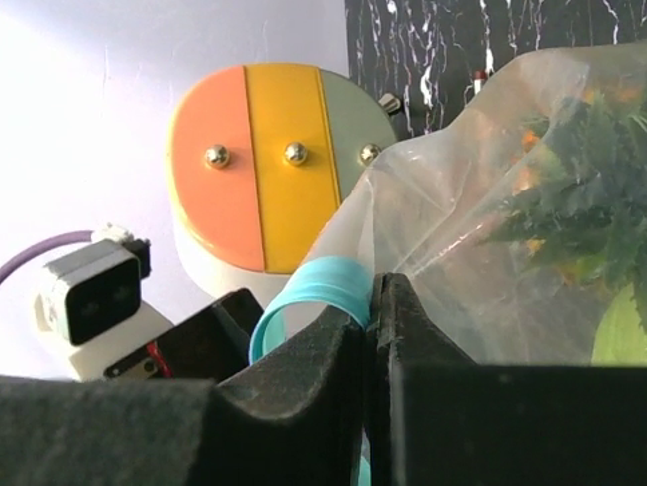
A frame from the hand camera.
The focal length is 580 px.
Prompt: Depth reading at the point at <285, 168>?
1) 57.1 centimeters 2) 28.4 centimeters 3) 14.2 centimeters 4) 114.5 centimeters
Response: 1

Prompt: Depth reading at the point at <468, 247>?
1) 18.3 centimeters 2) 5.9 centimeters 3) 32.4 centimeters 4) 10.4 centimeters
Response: 1

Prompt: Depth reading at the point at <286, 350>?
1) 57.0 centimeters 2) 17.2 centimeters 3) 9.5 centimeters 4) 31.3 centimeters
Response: 3

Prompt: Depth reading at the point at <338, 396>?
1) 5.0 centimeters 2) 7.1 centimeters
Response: 2

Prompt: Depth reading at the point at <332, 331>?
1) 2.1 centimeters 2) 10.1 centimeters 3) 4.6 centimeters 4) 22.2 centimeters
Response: 2

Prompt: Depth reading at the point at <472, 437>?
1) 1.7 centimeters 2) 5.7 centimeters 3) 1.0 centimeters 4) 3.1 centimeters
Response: 4

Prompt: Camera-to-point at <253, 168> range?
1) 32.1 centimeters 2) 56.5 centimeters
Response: 2

